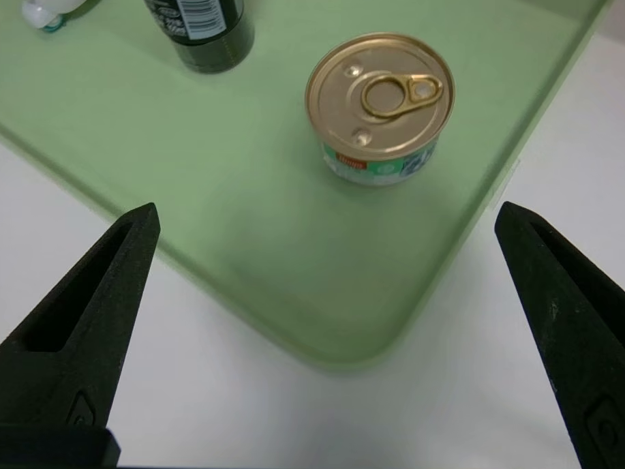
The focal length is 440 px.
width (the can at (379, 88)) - 66 mm
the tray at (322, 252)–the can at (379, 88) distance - 81 mm
